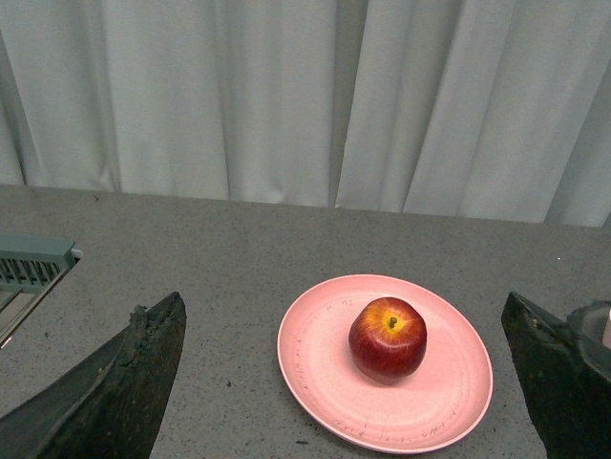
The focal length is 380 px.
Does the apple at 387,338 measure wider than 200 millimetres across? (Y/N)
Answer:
N.
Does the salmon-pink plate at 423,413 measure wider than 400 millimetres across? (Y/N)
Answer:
N.
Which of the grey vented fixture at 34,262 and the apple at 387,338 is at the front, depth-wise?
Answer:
The apple.
